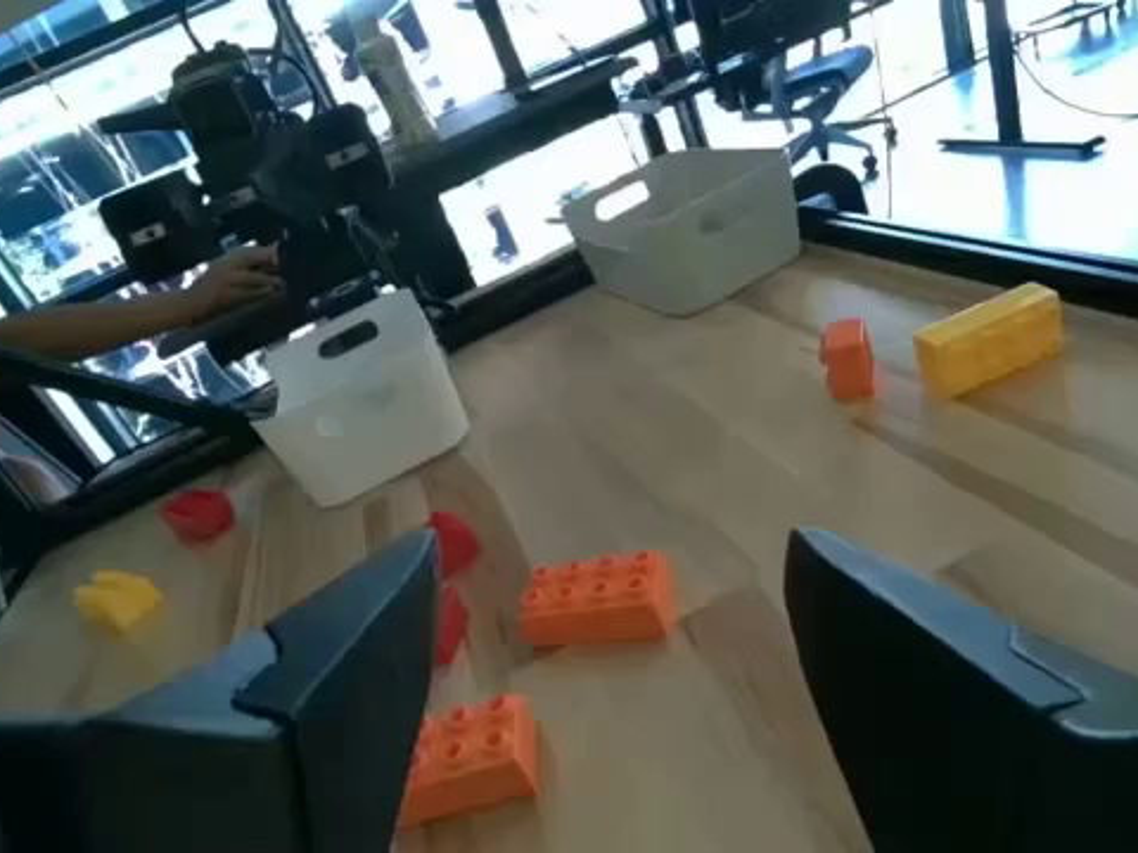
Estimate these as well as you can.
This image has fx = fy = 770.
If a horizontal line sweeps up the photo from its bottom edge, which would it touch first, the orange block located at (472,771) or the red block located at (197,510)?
The orange block

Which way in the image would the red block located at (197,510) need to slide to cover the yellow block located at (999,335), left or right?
Right

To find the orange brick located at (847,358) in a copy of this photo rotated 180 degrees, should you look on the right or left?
Left

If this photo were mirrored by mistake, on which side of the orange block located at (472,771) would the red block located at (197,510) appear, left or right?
Right

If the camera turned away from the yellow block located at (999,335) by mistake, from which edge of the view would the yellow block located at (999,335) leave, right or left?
Right

